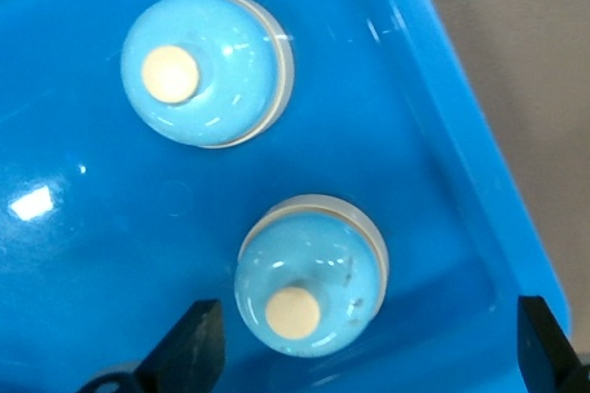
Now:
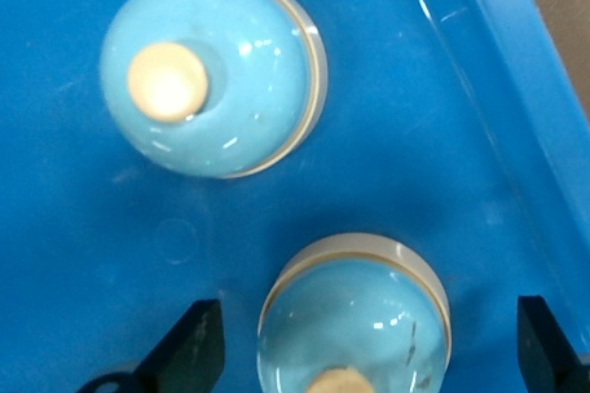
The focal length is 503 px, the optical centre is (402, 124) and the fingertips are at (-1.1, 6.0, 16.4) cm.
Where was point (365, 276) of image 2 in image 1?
[319, 224]
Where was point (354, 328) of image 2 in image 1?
[307, 261]
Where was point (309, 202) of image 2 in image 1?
[280, 169]
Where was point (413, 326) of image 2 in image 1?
[350, 260]
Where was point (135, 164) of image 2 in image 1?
[148, 133]
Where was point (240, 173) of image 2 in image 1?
[224, 144]
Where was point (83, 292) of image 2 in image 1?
[104, 238]
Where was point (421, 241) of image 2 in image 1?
[367, 203]
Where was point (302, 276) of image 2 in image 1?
[272, 223]
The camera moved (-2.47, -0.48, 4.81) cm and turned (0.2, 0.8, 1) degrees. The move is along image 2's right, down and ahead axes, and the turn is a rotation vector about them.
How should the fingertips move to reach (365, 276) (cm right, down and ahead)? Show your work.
Match in image 1: (319, 224)
Lens distortion: small
With the camera's turn undone = (319, 224) rotated by (-0.2, -0.8, -1) degrees = (313, 228)
Disparity in x = 313 − 365 = -52 px
Pixels from centre = 313 − 402 = -89 px
Depth = (focal length × move right − pixels from centre × move ahead) / disparity = (503 × (-2.47) − (-89) × 4.81) / (-52) = (-1242.41 − (-428.09)) / (-52) = -814.32 / (-52) = 15.7 cm
Right of the camera = (x − centre x) × depth / focal length = (365 − 402) × 15.7 / 503 = -1.2 cm
Down from the camera = (y − centre y) × depth / focal length = (276 − 124) × 15.7 / 503 = 4.7 cm
Offset = (right, down, depth) − fingertips = (-1.2, 4.7, 15.7) − (-1.1, 6.0, 16.4) = (-0.1, -1.3, -0.7) cm
Between the fingers? maybe
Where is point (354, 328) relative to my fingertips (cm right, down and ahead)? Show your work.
Match in image 1: (307, 261)
Lens distortion: small
With the camera's turn undone = (307, 261) rotated by (-0.2, -0.8, -1) degrees = (302, 265)
Disparity in y = 265 − 328 = -63 px
Pixels from centre = 265 − 124 = 141 px
Depth = (focal length × move down − pixels from centre × move ahead) / disparity = (503 × (-0.48) − 141 × 4.81) / (-63) = (-241.44 − 678.21) / (-63) = -919.65 / (-63) = 14.6 cm
Right of the camera = (x − centre x) × depth / focal length = (354 − 402) × 14.6 / 503 = -1.4 cm
Down from the camera = (y − centre y) × depth / focal length = (328 − 124) × 14.6 / 503 = 5.9 cm
Offset = (right, down, depth) − fingertips = (-1.4, 5.9, 14.6) − (-1.1, 6.0, 16.4) = (-0.3, -0.1, -1.8) cm
Between the fingers? yes
